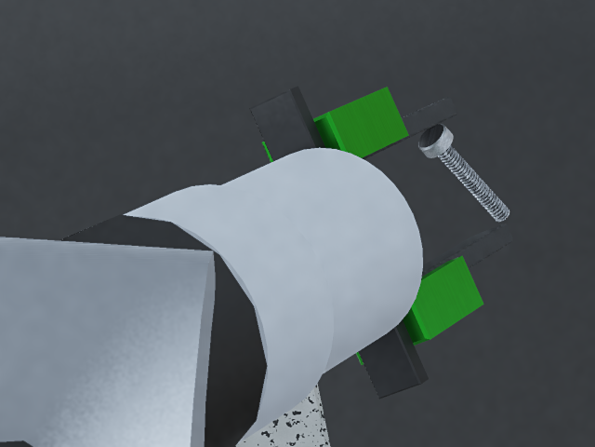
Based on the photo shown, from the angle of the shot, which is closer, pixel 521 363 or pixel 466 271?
pixel 466 271

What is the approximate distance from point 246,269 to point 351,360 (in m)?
1.165

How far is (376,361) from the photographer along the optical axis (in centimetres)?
68.4

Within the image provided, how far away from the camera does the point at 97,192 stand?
1.816 m

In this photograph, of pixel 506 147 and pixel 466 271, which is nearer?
pixel 466 271

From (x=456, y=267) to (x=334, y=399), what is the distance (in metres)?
1.026

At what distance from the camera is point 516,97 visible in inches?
73.83

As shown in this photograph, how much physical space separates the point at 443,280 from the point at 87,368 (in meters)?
0.223

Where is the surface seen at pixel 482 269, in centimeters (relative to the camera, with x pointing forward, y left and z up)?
(178.9, -14.7, -3.6)

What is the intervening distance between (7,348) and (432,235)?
131.7 cm

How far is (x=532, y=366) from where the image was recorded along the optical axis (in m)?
1.745

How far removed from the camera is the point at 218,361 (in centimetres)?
56.0

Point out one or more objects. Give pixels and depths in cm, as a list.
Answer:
- bolt (442, 148): 74.6 cm

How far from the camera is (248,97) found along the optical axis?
1.868 metres

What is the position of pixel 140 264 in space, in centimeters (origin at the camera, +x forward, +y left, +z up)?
(51.9, 3.6, -1.0)

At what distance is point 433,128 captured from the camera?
75.2cm

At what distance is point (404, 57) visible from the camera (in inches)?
74.54

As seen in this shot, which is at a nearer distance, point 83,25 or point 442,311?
point 442,311
